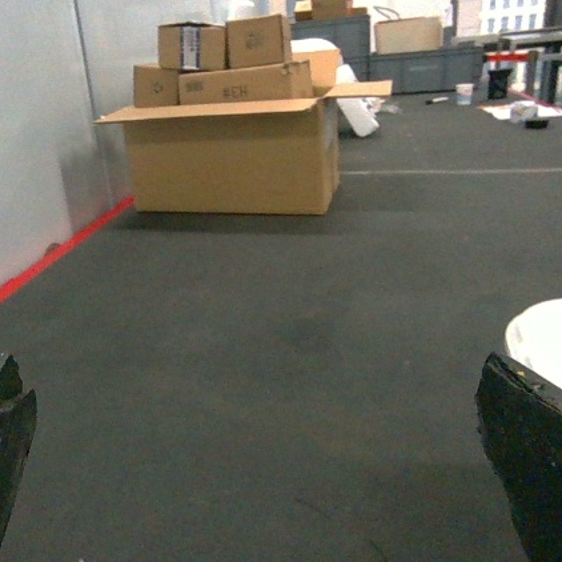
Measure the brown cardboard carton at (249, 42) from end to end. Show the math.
True size ≈ 13.5 cm
Edge pixels: (228, 45), (290, 37)
Size in pixels = √((290 - 228)² + (45 - 37)²) = 63 px
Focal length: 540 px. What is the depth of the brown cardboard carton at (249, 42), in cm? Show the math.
Depth = focal length × true size / size in pixels = 540 × 13.5 / 63 = 115.7 cm
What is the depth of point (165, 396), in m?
0.629
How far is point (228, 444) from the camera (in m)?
0.543
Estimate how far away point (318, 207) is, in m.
1.172
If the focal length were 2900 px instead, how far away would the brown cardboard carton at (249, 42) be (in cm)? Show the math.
Depth = focal length × true size / size in pixels = 2900 × 13.5 / 63 = 621.4 cm
